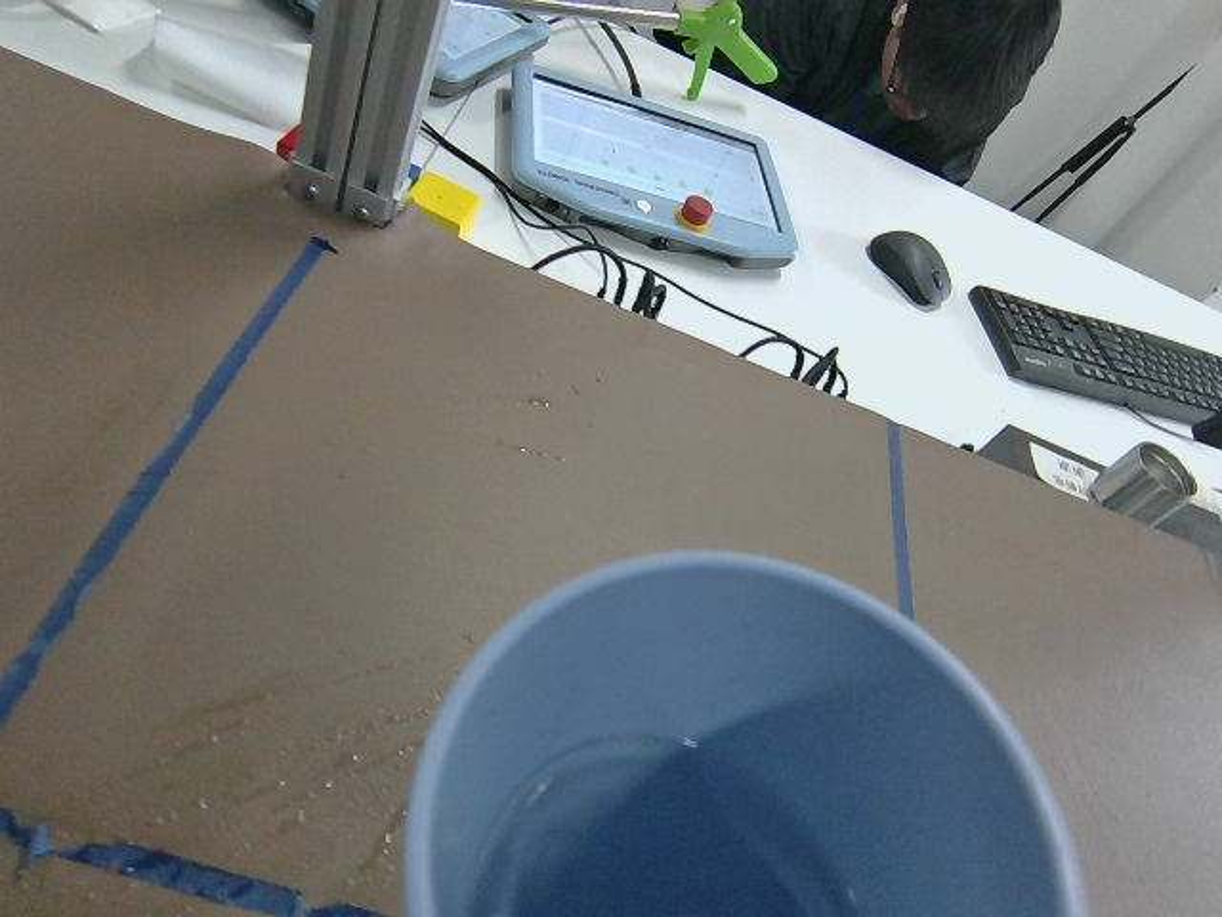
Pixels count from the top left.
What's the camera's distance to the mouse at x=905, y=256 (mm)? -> approximately 961 mm
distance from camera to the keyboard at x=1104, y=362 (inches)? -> approximately 39.2 in
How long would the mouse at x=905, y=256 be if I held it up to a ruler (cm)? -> approximately 9.9 cm
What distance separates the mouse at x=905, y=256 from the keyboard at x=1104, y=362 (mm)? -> approximately 263 mm
